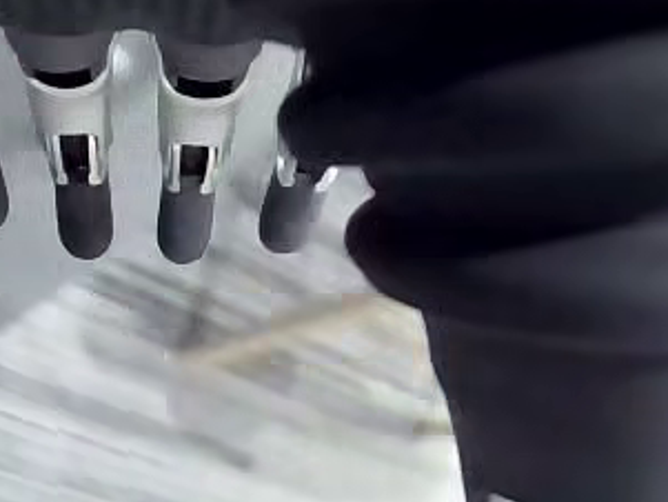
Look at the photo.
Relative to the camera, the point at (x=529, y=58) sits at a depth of 5.6 cm.
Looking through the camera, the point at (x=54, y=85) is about 13.2 cm away.
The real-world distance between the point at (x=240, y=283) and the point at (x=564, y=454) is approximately 63.7 cm.
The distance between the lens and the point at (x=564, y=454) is 6.7 cm.
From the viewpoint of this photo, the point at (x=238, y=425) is 64.7 cm away.
